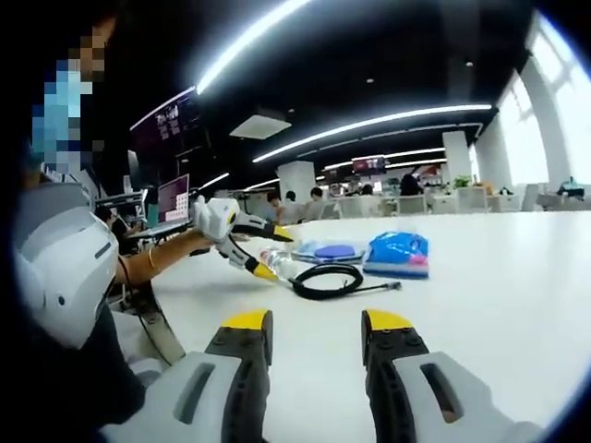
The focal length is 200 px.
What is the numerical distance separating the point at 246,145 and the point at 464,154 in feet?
21.495

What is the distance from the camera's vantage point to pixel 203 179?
5.189 m

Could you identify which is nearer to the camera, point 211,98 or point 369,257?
point 369,257

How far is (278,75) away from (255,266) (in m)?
3.088

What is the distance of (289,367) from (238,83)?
3376 millimetres

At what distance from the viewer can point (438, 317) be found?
0.182m

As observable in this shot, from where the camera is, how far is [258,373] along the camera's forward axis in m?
0.064

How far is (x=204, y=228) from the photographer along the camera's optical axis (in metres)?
0.303

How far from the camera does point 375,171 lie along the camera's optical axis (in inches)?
148.93

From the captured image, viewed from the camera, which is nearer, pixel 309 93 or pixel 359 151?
pixel 309 93

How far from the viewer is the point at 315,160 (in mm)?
5435

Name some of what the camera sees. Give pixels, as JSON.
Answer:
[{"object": "white table", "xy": [490, 286]}]

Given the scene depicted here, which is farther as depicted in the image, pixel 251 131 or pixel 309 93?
pixel 251 131

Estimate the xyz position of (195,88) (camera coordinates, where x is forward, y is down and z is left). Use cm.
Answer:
(66.0, -66.9, 58.1)

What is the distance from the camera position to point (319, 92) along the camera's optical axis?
9.846 ft

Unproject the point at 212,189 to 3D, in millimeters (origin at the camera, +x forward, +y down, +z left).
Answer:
(5226, -1013, 2981)

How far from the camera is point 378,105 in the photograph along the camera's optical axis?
11.585ft

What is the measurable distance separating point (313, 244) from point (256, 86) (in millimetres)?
3155
